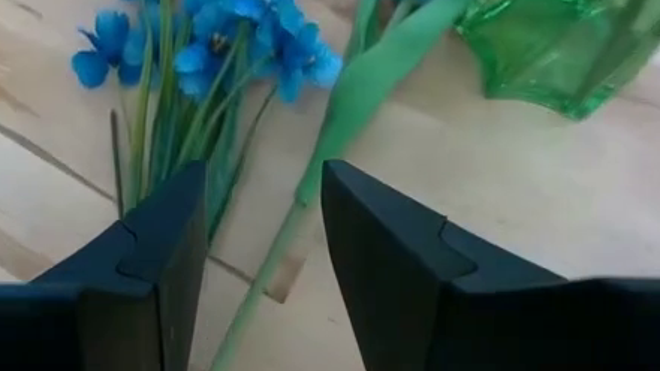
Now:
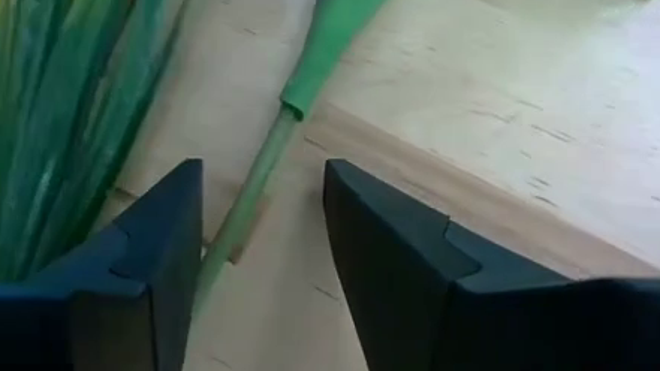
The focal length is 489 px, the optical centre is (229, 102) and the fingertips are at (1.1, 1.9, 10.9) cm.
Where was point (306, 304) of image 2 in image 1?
[324, 333]
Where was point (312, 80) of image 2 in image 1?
[312, 180]
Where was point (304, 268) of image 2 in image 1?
[327, 308]
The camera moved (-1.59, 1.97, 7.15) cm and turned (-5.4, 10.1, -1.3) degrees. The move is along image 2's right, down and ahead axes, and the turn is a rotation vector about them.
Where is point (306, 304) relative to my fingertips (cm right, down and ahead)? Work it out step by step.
Same point in image 1: (324, 333)
Lens distortion: small
Corrected for the turn = (324, 333) rotated by (5.4, -10.1, 1.3) degrees = (230, 276)
Parallax in x = 230 - 306 = -76 px
Pixels from centre = 230 - 229 = 1 px
Depth = (focal length · move right - pixels from centre · move ahead) / parallax = (489 · (-1.59) - 1 · 7.15) / (-76) = (-777.51 - 7.15) / (-76) = -784.66 / (-76) = 10.3 cm
Right of the camera = (x - centre x) · depth / focal length = (306 - 229) · 10.3 / 489 = 1.6 cm
Down from the camera = (y - centre y) · depth / focal length = (304 - 102) · 10.3 / 489 = 4.3 cm
Offset = (right, down, depth) - fingertips = (1.6, 4.3, 10.3) - (1.1, 1.9, 10.9) = (0.5, 2.4, -0.6) cm
Between the fingers? no
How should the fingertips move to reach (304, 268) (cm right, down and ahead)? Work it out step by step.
Same point in image 1: (327, 308)
Lens distortion: small
Corrected for the turn = (327, 308) rotated by (5.4, -10.1, 1.3) degrees = (234, 254)
Parallax in x = 234 - 304 = -70 px
Pixels from centre = 234 - 229 = 5 px
Depth = (focal length · move right - pixels from centre · move ahead) / parallax = (489 · (-1.59) - 5 · 7.15) / (-70) = (-777.51 - 35.75) / (-70) = -813.26 / (-70) = 11.6 cm
Right of the camera = (x - centre x) · depth / focal length = (304 - 229) · 11.6 / 489 = 1.8 cm
Down from the camera = (y - centre y) · depth / focal length = (268 - 102) · 11.6 / 489 = 3.9 cm
Offset = (right, down, depth) - fingertips = (1.8, 3.9, 11.6) - (1.1, 1.9, 10.9) = (0.7, 2.0, 0.7) cm
Between the fingers? no
